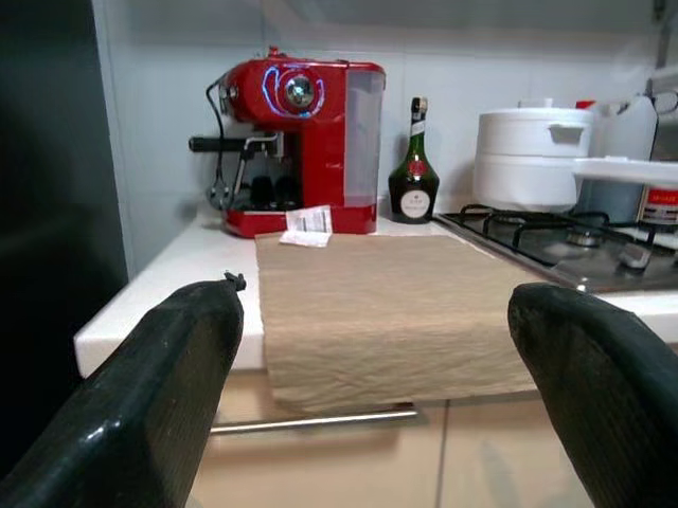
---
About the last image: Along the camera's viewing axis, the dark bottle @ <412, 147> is 83 centimeters out.
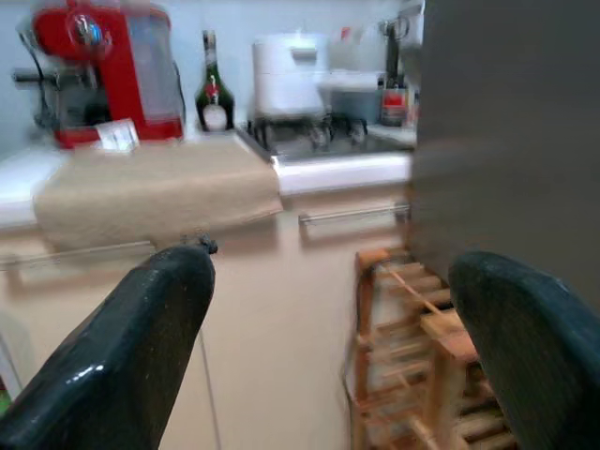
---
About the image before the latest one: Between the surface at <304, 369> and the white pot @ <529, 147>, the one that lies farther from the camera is the white pot @ <529, 147>.
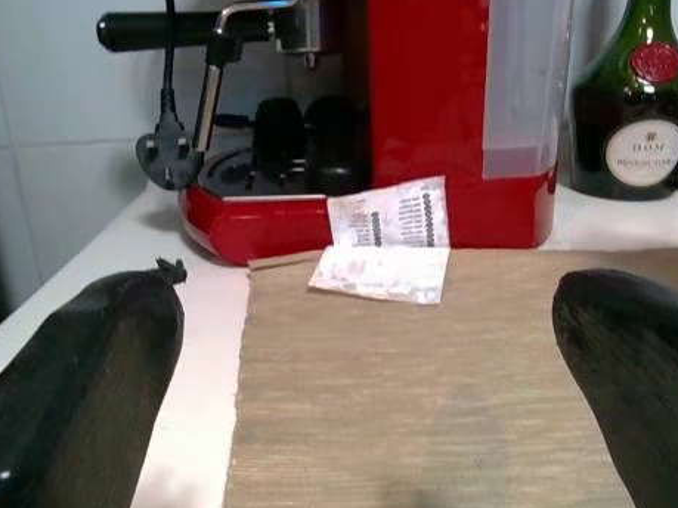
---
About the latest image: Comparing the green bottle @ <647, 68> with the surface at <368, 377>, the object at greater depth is the green bottle @ <647, 68>.
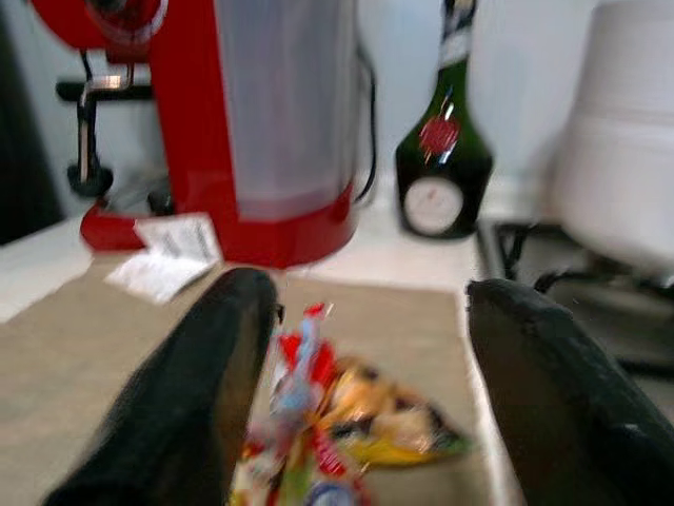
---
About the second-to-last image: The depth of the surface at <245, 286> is 35 centimeters.
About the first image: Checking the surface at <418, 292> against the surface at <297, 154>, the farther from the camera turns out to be the surface at <297, 154>.
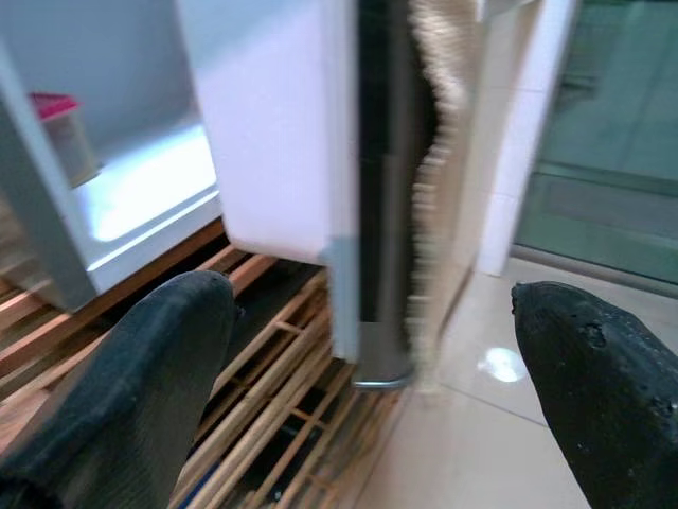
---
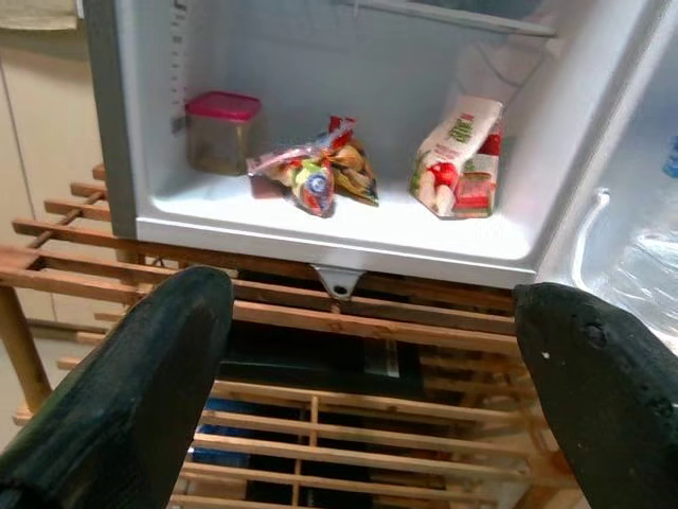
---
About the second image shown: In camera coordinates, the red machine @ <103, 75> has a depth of 77 centimeters.
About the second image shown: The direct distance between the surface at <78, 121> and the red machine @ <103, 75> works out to 13 centimeters.
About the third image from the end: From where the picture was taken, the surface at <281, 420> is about 17 centimeters away.
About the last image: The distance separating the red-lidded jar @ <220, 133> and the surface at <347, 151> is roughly 13 centimeters.
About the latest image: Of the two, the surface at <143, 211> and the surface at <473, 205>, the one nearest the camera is the surface at <143, 211>.
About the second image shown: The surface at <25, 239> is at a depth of 52 centimeters.
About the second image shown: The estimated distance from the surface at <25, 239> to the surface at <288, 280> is 39 centimeters.
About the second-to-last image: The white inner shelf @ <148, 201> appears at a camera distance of 34 centimeters.
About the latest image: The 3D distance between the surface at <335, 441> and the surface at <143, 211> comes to 34 centimeters.
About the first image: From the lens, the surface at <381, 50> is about 86 centimeters away.
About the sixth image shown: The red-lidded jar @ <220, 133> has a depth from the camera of 44 centimeters.
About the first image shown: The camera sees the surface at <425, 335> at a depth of 38 centimeters.
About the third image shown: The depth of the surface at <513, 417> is 23 centimeters.
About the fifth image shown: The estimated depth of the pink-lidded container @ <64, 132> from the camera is 37 centimeters.
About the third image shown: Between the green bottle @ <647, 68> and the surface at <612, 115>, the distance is 4 centimeters.
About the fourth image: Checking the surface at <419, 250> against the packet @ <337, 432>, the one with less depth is the packet @ <337, 432>.
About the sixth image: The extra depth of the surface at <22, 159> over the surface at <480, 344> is 43 centimeters.
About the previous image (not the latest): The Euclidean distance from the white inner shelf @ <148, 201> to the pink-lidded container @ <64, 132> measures 12 centimeters.
